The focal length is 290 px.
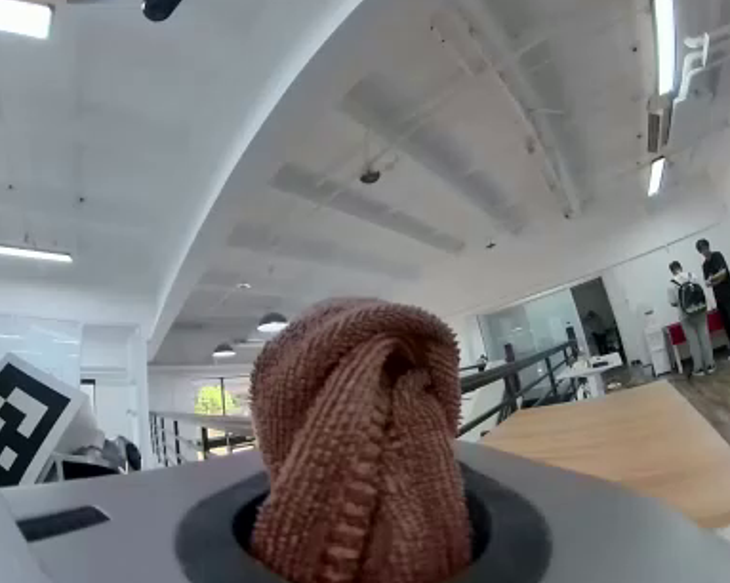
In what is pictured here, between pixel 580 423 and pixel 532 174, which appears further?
pixel 532 174

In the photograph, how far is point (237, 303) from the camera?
7205 millimetres

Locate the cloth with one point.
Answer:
(365, 416)

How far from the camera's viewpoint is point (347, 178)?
3859 mm

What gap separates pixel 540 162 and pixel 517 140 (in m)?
0.708

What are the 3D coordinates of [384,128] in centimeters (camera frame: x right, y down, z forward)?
(21.1, -185.0, 300.3)

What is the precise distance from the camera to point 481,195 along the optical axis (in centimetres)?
457.2

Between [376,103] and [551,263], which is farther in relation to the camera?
[551,263]

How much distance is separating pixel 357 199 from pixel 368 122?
166.0cm

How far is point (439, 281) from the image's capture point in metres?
7.542

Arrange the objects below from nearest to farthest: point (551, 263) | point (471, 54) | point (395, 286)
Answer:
point (471, 54), point (551, 263), point (395, 286)

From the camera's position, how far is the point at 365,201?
458.6 cm

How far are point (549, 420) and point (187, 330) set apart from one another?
8.753m

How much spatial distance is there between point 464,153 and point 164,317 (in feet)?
15.038

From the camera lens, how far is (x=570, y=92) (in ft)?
7.981

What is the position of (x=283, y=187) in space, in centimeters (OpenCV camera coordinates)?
(-115.4, -145.7, 384.2)

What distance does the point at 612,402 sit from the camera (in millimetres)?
1042

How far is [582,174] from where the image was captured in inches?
156.77
